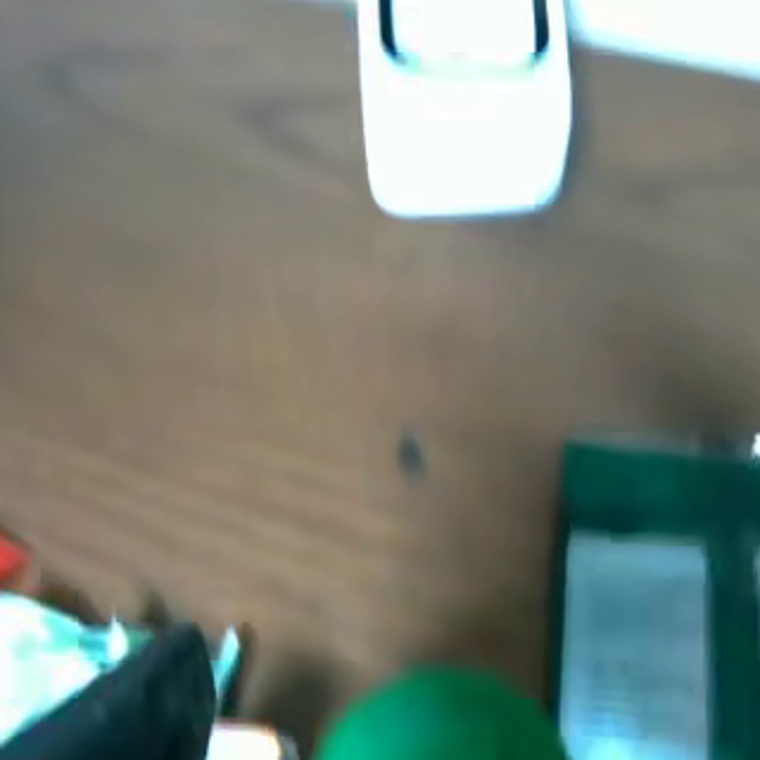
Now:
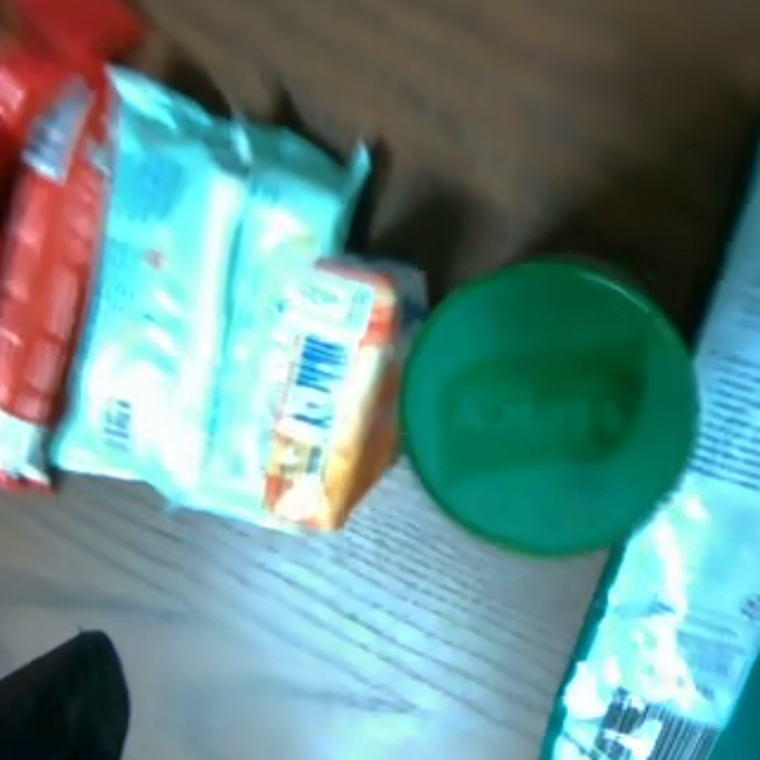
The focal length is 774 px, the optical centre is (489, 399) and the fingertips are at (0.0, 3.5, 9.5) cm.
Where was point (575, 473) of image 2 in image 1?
out of view
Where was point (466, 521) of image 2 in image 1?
out of view
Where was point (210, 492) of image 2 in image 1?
out of view
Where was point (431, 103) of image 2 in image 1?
[290, 588]
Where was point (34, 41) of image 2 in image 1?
out of view
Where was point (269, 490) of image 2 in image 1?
out of view
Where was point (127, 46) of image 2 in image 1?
[7, 574]
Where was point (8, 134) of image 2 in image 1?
out of view
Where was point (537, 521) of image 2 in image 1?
out of view
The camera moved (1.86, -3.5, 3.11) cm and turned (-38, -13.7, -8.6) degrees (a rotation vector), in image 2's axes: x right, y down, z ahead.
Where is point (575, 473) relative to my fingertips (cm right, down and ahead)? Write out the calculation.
Match in image 1: out of view, so can't triangulate
Depth ≈ 17.0 cm
Right of the camera = (x − centre x) × depth ÷ focal length = (575 − 489) × 17.0 ÷ 774 = 1.9 cm
Down from the camera = (y − centre y) × depth ÷ focal length = (473 − 399) × 17.0 ÷ 774 = 1.6 cm
From the fingertips = (right, down, depth) − fingertips = (1.9, 1.6, 17.0) − (0.0, 3.5, 9.5) = (1.9, -1.9, 7.5) cm
Between the fingers? no
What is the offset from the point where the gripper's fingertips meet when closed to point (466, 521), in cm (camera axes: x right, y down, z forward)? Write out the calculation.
Match in image 1: out of view, so can't triangulate
Depth ≈ 17.6 cm
Right of the camera = (x − centre x) × depth ÷ focal length = (466 − 489) × 17.6 ÷ 774 = -0.5 cm
Down from the camera = (y − centre y) × depth ÷ focal length = (521 − 399) × 17.6 ÷ 774 = 2.8 cm
From the fingertips = (right, down, depth) − fingertips = (-0.5, 2.8, 17.6) − (0.0, 3.5, 9.5) = (-0.5, -0.7, 8.1) cm
Between the fingers? no
